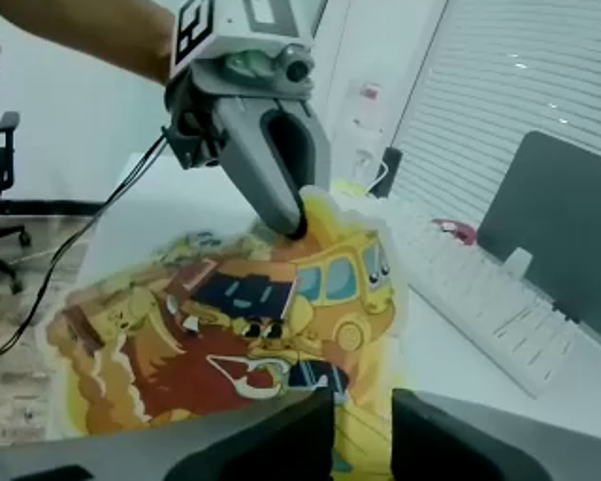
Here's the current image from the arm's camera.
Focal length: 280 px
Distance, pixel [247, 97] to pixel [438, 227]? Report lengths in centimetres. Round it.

approx. 34 cm

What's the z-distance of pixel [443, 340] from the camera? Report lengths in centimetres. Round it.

approx. 24 cm

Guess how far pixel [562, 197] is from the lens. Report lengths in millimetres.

approx. 334 mm

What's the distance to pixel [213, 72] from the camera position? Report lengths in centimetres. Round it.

approx. 18 cm

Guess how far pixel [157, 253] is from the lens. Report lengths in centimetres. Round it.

approx. 26 cm

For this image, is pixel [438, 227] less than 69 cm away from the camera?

yes

